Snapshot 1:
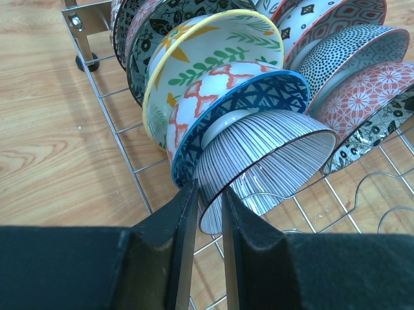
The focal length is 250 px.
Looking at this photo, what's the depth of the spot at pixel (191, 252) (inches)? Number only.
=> 4.5
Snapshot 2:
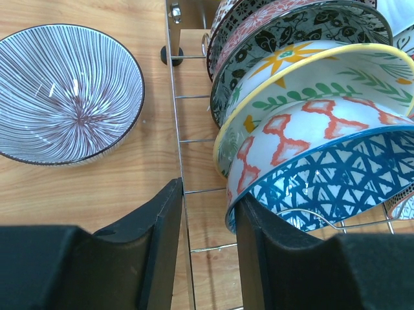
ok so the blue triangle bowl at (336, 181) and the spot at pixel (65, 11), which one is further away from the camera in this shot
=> spot at pixel (65, 11)
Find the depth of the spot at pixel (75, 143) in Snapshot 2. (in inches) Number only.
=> 8.1
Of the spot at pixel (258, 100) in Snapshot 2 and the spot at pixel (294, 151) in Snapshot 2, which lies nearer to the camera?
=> spot at pixel (294, 151) in Snapshot 2
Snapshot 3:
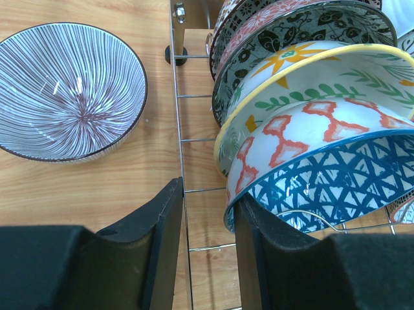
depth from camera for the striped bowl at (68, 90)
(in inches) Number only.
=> 8.5
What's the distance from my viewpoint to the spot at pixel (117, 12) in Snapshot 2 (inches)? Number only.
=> 10.8
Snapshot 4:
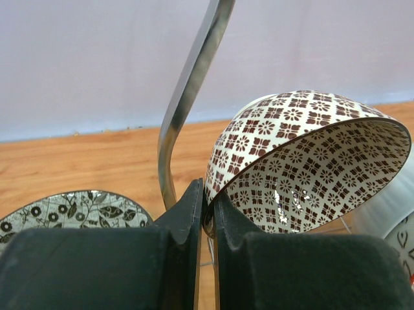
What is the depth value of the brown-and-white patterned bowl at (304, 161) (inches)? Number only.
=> 7.1
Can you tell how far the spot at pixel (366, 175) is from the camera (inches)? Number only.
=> 6.2
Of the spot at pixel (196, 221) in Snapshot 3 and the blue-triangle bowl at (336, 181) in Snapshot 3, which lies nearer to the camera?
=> blue-triangle bowl at (336, 181) in Snapshot 3
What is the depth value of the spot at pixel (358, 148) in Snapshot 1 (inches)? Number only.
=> 10.5
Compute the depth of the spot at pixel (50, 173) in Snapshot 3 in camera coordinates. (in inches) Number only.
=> 8.2
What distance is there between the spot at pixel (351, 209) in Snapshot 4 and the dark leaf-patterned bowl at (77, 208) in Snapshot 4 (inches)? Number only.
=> 8.2
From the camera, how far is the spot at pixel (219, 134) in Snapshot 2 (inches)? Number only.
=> 5.1
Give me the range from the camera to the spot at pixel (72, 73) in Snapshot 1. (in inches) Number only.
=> 10.7
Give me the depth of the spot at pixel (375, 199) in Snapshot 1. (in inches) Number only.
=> 11.8
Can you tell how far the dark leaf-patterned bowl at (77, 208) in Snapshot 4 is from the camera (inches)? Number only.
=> 8.2
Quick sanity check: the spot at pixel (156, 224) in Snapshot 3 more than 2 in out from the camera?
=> yes
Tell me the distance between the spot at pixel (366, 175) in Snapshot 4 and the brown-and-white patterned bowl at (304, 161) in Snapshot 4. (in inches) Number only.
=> 1.5
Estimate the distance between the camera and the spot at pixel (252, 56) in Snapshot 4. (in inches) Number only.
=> 16.8
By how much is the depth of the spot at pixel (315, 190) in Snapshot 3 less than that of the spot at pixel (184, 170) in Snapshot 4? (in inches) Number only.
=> 7.5
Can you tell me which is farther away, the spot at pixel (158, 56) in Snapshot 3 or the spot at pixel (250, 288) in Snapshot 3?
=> spot at pixel (158, 56) in Snapshot 3
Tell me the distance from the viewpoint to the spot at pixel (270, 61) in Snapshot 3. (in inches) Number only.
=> 5.0
